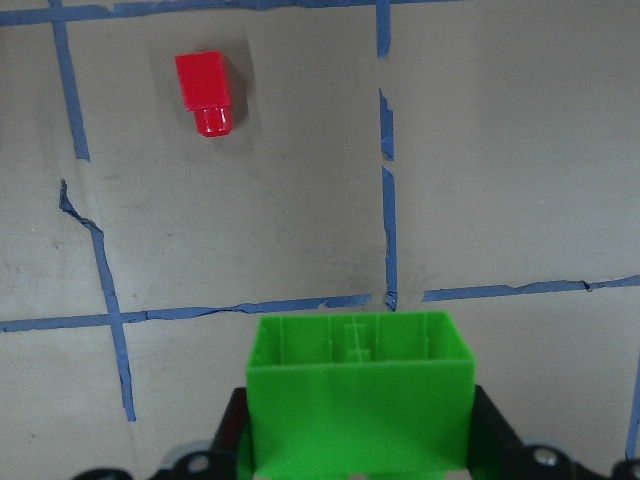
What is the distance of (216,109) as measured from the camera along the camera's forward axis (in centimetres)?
32.9

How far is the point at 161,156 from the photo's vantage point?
0.364 meters

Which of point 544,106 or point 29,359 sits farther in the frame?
point 29,359

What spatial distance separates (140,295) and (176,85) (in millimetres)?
175

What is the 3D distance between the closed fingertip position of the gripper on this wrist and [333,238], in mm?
236

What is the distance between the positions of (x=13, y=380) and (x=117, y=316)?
11.4 cm

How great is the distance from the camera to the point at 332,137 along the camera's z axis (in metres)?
0.367

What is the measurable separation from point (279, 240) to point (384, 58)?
165 mm

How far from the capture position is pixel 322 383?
12.6 cm

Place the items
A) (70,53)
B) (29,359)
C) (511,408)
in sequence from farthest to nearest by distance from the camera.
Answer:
(511,408) > (29,359) > (70,53)

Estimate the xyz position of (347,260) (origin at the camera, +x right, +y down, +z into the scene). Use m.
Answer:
(0.022, 0.017, 0.395)

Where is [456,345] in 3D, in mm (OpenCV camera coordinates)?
(40, 31, 137)

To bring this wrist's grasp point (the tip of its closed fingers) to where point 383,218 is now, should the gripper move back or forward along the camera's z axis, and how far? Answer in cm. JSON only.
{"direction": "forward", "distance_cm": 22.7}

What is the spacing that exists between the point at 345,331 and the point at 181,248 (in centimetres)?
26.9

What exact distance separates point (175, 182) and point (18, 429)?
10.86 inches

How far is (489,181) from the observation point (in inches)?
15.08

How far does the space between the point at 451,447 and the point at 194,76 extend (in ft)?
0.935

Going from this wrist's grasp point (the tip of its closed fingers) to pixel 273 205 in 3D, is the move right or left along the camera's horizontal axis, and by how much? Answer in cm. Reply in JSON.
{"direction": "left", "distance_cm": 5.1}

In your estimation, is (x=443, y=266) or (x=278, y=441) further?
(x=443, y=266)

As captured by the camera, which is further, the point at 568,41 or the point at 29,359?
the point at 29,359

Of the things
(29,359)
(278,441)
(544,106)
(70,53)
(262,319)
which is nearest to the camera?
(278,441)

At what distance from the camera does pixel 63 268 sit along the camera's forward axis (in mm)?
384

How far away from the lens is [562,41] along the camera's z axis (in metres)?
0.357

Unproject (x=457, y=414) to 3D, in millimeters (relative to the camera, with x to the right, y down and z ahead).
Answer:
(38, 49, 129)

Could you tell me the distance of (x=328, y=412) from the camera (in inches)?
5.03

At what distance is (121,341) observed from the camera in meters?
0.404

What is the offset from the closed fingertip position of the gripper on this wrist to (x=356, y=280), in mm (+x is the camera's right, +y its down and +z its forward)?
(18, -23, 240)
